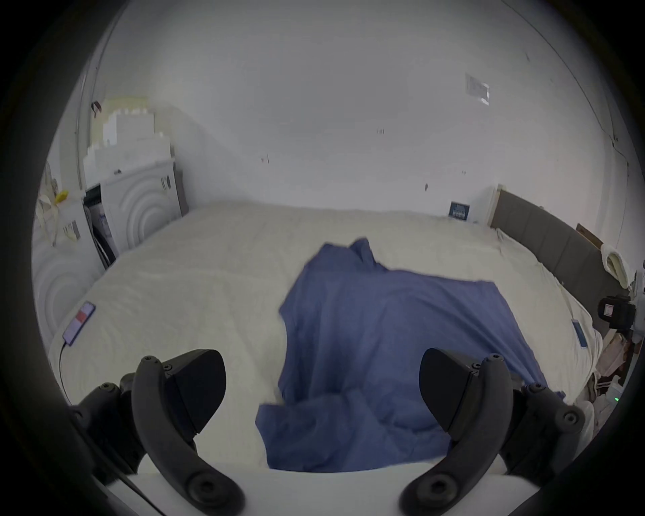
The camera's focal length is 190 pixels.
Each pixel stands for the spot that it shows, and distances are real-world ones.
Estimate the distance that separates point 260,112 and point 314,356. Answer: approx 1171 millimetres
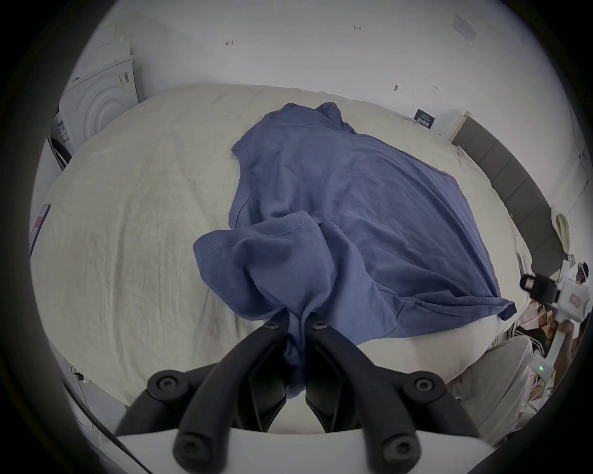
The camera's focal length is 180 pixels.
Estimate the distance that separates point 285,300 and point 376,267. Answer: approx 134 millimetres
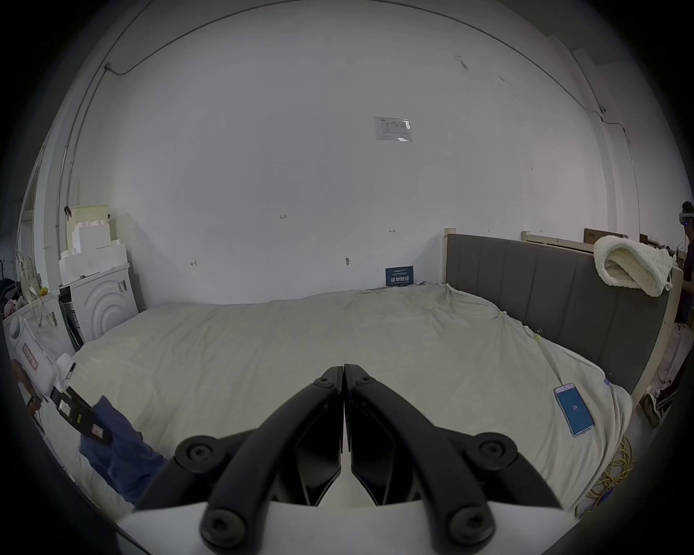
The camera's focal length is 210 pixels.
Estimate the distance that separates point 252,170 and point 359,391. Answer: approx 1254 millimetres
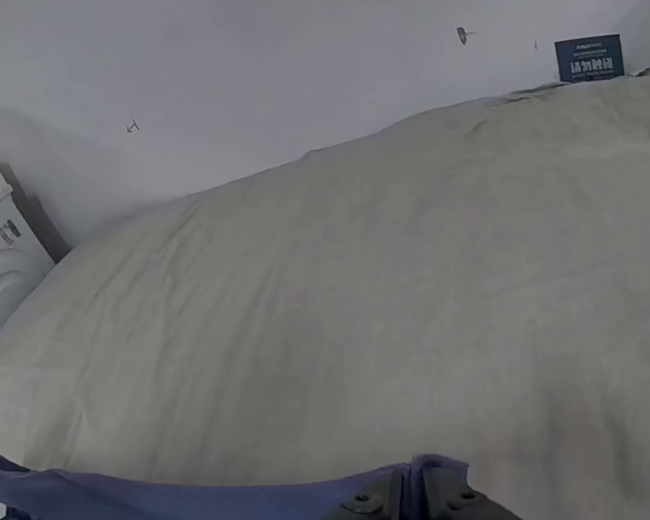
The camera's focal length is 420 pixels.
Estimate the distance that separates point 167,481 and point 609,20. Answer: approx 1230 millimetres
